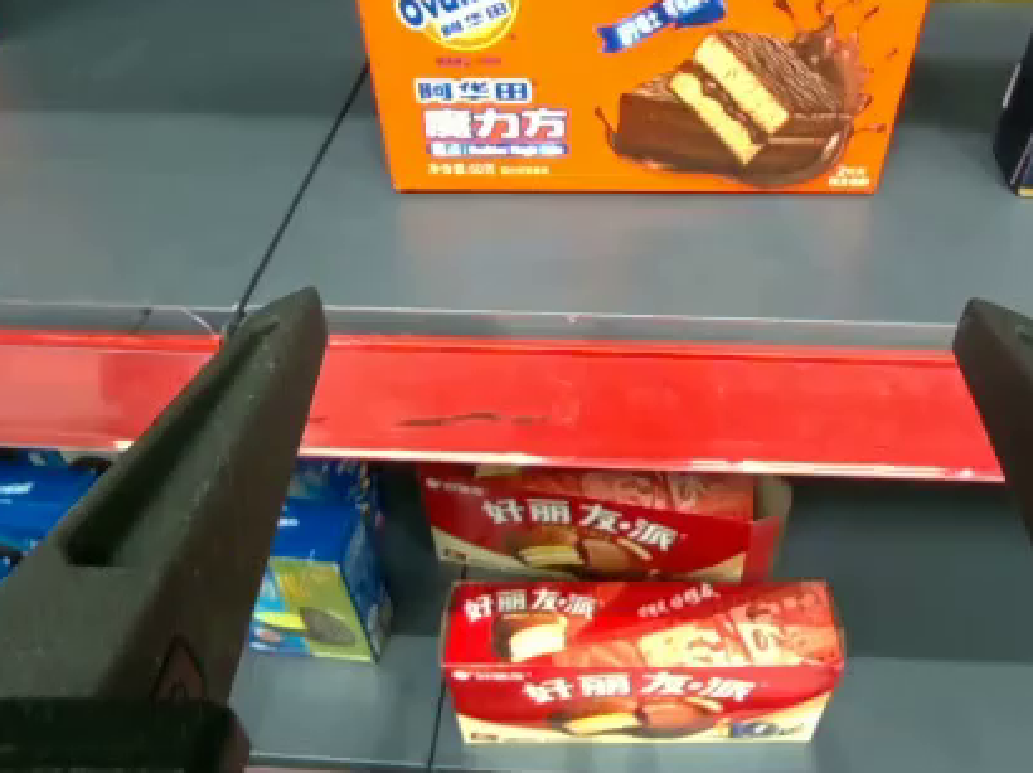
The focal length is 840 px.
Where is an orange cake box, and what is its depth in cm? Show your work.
Pixel: (633, 41)
Endpoints: (369, 42), (915, 42)
Apparent size = 915 - 369 = 546 px
Real size ≈ 18.1 cm
Distance from the camera = focal length · real size / apparent size = 840 · 18.1 / 546 = 27.8 cm
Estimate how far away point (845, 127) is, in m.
0.29
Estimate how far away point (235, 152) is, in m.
0.34
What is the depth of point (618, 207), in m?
0.31
